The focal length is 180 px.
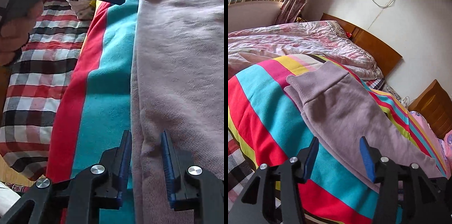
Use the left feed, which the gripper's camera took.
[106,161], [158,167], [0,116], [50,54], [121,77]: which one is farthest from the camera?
[50,54]

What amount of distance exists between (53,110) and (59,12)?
17.10 inches

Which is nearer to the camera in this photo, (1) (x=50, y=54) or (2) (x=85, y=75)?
(2) (x=85, y=75)

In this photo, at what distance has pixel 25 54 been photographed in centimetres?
49.8

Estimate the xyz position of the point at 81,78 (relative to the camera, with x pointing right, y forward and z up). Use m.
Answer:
(-0.035, 0.200, 0.037)

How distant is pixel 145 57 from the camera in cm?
16.9

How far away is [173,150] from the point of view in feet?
0.313

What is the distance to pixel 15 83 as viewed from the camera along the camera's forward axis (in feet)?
1.524

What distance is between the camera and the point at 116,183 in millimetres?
82

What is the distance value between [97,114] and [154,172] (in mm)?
78

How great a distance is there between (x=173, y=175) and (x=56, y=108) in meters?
0.380

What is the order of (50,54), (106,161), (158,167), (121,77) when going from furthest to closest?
(50,54), (121,77), (158,167), (106,161)

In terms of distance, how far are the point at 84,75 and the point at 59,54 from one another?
1.120ft

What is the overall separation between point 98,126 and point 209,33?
0.159 meters

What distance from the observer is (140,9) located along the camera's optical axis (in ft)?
0.694

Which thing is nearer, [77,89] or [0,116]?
[77,89]

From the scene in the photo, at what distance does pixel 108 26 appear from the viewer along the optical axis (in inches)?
9.94

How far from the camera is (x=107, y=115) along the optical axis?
0.168 meters

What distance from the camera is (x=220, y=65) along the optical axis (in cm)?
15.1

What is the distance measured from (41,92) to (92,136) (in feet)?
1.116

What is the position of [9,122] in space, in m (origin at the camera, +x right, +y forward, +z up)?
(-0.271, 0.414, -0.034)

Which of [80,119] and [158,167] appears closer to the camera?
[158,167]

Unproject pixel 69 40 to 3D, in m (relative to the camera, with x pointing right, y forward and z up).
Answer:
(-0.143, 0.526, 0.222)
